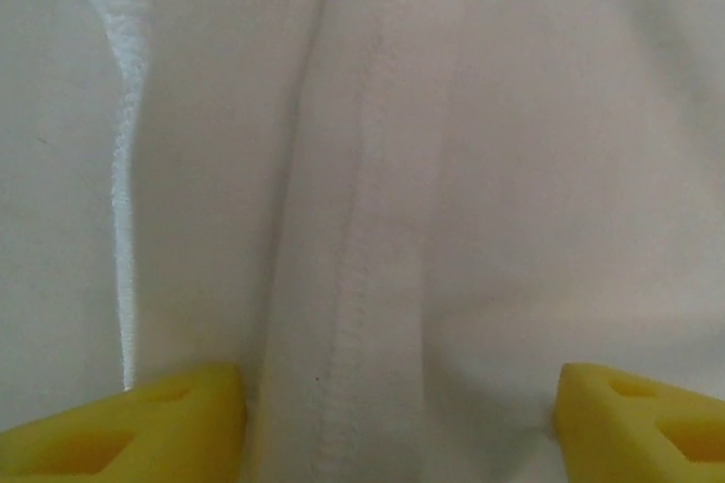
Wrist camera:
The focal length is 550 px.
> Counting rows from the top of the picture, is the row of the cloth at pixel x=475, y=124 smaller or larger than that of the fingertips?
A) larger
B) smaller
B
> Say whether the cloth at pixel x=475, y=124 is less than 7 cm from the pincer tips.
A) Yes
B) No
A
